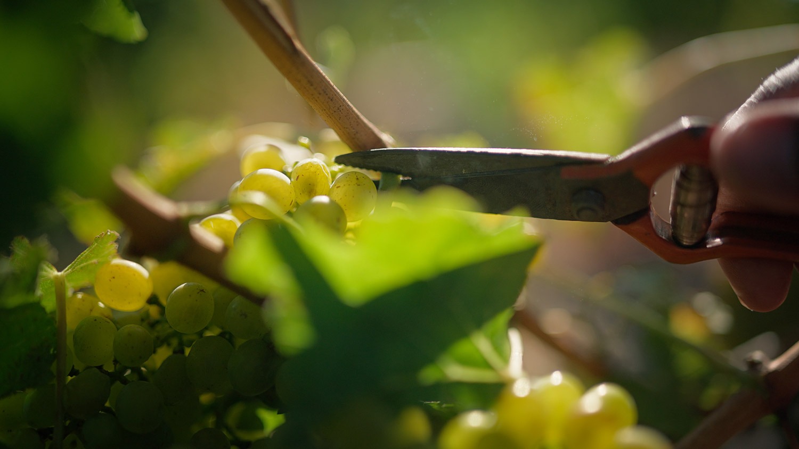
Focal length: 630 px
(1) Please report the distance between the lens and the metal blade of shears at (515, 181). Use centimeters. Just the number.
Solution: 16.6
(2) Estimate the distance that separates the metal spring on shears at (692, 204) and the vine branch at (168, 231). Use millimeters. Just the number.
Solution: 127
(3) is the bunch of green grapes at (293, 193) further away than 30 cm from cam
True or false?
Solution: false
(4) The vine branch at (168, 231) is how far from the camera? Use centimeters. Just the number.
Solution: 15.2
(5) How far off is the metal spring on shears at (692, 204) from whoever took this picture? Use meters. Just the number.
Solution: 0.155
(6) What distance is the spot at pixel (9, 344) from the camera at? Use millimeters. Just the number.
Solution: 140
